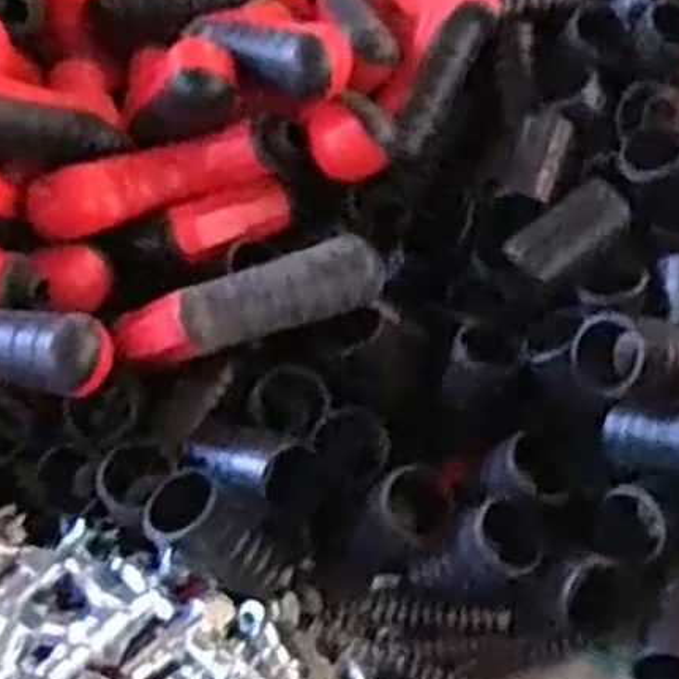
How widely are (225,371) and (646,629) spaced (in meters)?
0.228

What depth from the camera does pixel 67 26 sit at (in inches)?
28.15

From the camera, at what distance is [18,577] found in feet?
1.711

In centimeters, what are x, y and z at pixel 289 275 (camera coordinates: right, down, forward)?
(-2.4, -3.1, 56.1)

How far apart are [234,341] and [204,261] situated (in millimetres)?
76

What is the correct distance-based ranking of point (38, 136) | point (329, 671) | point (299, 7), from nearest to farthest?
point (329, 671), point (38, 136), point (299, 7)

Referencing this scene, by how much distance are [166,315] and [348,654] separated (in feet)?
0.569

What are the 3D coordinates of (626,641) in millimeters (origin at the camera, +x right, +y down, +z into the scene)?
(126, 133, 502)

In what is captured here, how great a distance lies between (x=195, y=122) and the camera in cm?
61.6

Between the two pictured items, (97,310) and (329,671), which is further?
(97,310)

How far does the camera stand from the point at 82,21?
713 mm

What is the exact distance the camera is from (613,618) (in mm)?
509

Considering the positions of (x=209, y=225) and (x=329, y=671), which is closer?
(x=329, y=671)

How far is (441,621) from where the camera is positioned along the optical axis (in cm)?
50.5

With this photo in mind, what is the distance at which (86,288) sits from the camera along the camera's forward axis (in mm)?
597

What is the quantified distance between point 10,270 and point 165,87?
12.3 centimetres

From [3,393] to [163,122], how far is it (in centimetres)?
16.3

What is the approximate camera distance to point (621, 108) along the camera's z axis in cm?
63.4

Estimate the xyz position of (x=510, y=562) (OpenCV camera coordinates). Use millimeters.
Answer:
(76, 99, 511)

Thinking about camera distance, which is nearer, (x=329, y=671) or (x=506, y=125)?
(x=329, y=671)

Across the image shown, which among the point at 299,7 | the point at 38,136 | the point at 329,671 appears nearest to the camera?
the point at 329,671

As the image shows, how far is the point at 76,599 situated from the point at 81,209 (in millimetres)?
201

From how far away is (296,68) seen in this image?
0.593 m
